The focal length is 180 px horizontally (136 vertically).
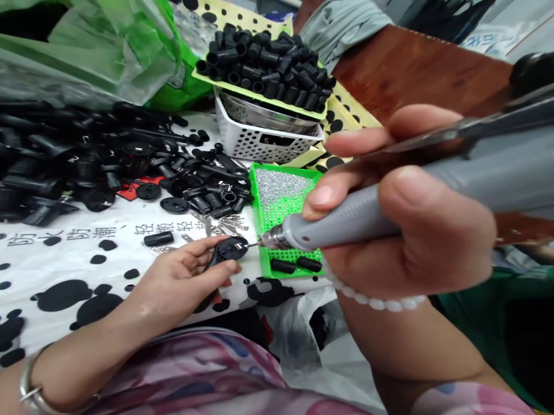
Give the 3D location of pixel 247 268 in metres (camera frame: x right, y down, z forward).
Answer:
(-0.040, 0.106, 0.234)

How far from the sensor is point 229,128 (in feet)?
0.904

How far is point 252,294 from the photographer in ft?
0.711

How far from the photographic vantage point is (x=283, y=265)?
225 millimetres

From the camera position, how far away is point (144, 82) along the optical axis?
255 millimetres

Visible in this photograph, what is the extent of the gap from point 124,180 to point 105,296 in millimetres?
194

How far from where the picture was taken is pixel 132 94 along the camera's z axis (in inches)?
10.02

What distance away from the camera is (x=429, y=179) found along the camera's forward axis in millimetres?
59

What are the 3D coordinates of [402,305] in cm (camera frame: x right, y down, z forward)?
(7.0, 7.4, 11.0)

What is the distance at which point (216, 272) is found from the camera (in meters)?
0.159

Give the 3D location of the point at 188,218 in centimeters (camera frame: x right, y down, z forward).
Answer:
(-12.6, 2.1, 24.3)

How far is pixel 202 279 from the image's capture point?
0.488 ft

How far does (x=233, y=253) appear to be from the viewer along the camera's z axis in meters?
0.194
